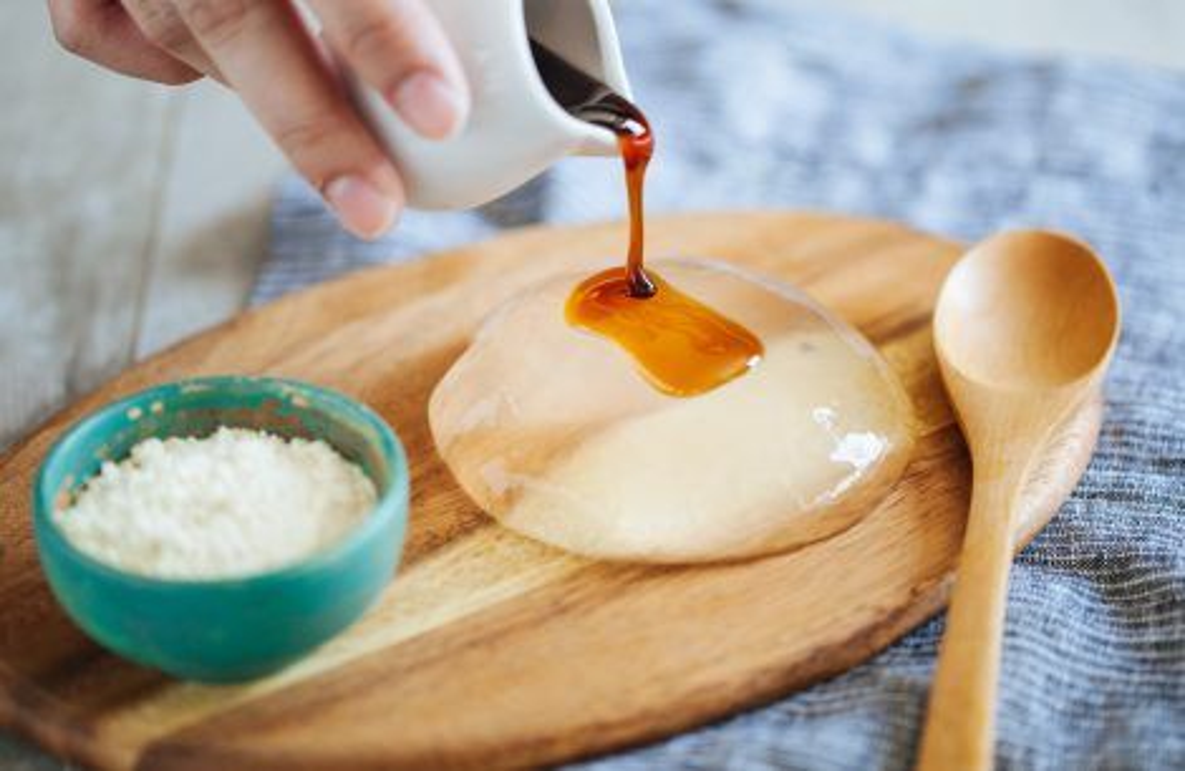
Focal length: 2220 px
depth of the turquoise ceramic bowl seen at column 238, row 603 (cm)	41
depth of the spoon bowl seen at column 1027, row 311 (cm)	54
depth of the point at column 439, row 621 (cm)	45
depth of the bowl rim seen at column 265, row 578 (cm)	40
